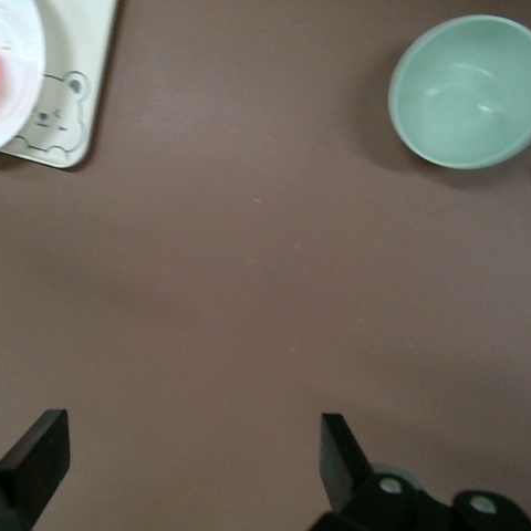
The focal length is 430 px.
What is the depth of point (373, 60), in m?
0.41
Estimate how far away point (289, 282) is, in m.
0.46
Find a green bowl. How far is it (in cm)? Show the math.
Location: (472, 92)
Edges: (418, 37), (526, 145)
Size in pixels = √((526 − 418)² + (145 − 37)²) = 153 px
Real size ≈ 12.8 cm
Distance = focal length × real size ÷ size in pixels = 430 × 12.8 ÷ 153 = 36.0 cm
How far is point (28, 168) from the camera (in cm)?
52.5
